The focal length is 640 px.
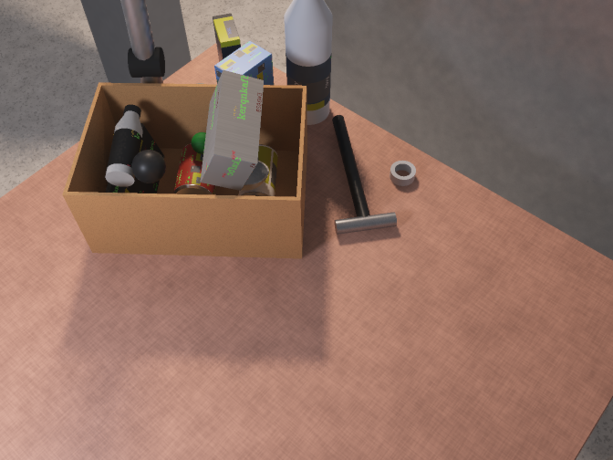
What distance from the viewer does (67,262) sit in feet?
3.730

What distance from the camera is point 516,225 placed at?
1175mm

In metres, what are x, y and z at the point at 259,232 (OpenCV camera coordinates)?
(-0.079, 0.004, 1.075)

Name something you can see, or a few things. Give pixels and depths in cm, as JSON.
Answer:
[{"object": "ball", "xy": [199, 142], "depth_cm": 115.1}, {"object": "bottle", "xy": [125, 148], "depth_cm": 108.3}, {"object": "hammer", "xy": [357, 190], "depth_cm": 119.3}]

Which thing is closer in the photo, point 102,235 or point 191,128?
point 102,235

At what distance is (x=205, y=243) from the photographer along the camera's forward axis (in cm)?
110.8

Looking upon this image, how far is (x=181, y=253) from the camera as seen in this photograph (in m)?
1.138

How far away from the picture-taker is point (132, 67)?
1141mm

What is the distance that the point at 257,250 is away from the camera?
1121 millimetres

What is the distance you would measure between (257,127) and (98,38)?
1.671 metres

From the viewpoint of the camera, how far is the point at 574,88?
52.56 inches

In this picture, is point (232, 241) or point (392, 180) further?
point (392, 180)

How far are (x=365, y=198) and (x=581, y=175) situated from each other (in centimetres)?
59.3

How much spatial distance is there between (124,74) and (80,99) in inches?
13.16

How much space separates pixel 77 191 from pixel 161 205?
0.152 meters

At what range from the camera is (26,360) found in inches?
40.54

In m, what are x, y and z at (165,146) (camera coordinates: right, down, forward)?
(-0.285, -0.169, 1.284)
